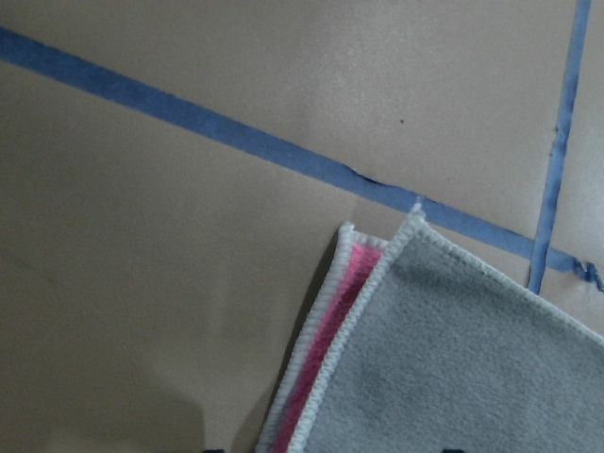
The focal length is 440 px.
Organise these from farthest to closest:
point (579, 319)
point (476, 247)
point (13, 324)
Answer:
point (579, 319), point (476, 247), point (13, 324)

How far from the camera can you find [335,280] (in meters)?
0.172

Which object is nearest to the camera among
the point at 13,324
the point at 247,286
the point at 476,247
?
the point at 13,324

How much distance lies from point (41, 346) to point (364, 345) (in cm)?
11.3

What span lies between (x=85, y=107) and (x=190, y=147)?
0.119 feet

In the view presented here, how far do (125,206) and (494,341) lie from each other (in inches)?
6.50

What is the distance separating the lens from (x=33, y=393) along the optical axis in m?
0.137

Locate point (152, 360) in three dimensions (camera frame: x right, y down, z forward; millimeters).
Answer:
(-51, 45, 150)

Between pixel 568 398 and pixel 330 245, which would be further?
pixel 568 398

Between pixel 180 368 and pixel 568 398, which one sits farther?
pixel 568 398

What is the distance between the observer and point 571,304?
22.4 cm

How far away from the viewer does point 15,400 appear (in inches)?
5.33

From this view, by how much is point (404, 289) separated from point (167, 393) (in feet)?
0.324

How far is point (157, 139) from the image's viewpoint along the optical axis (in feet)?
0.509

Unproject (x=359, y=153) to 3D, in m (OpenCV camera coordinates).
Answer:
(0.024, -0.032, 0.184)

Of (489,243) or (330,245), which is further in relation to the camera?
(489,243)

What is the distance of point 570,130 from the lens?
9.07 inches

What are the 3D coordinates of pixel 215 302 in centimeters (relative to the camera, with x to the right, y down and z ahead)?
(-3.1, 2.7, 15.9)

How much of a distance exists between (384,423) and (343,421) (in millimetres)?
18

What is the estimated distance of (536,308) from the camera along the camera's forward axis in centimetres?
20.6

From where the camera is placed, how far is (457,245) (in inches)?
7.36

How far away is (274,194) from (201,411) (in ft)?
0.271

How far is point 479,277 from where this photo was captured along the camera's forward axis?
0.625ft
